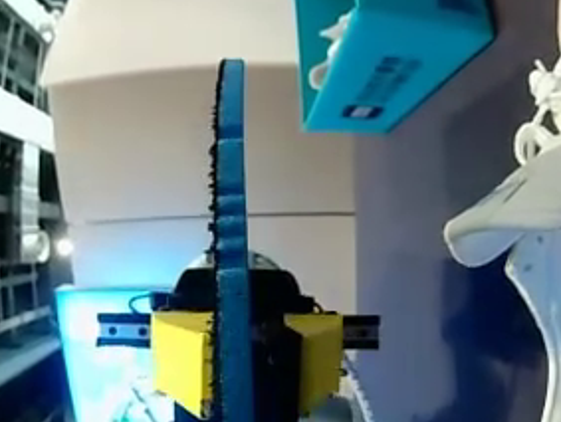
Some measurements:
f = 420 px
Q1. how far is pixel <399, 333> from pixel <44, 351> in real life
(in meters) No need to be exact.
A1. 7.6 m

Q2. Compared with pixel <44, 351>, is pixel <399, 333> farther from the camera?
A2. nope

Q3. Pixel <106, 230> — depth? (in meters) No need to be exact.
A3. 1.9 m

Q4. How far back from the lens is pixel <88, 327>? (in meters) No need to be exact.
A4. 1.6 m

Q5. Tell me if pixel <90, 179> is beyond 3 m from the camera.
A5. nope

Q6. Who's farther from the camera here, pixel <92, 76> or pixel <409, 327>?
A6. pixel <92, 76>

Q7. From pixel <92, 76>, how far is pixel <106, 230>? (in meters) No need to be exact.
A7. 0.7 m

